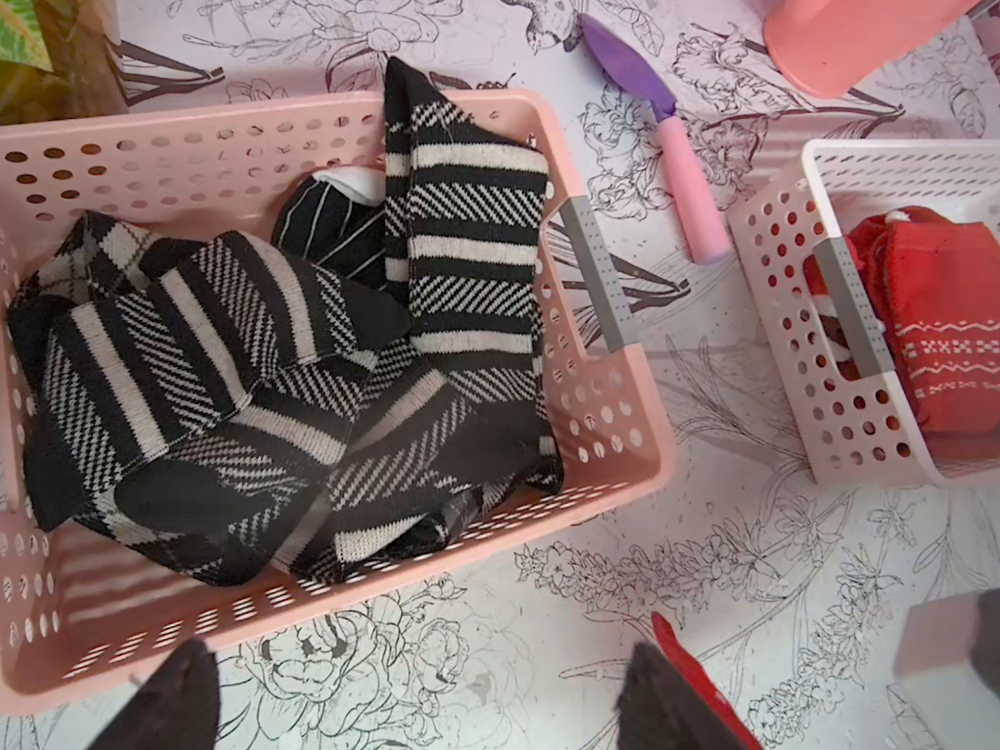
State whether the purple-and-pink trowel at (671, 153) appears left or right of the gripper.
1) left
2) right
2
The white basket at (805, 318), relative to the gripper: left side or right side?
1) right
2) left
1
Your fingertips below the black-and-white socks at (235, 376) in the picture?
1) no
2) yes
2
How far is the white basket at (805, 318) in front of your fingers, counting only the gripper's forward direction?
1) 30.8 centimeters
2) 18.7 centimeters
1
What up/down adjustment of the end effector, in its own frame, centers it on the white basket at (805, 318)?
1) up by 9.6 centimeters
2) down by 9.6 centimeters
2
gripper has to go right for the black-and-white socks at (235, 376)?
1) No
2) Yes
1
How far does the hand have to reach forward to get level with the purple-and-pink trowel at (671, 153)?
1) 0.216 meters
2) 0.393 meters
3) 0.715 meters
2
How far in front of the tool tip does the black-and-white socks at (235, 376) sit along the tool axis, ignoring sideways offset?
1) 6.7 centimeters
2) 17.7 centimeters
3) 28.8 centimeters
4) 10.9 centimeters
2
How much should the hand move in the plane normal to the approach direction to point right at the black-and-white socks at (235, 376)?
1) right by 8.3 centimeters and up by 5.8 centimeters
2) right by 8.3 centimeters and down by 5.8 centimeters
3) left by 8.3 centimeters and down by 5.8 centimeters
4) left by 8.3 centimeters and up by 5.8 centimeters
3
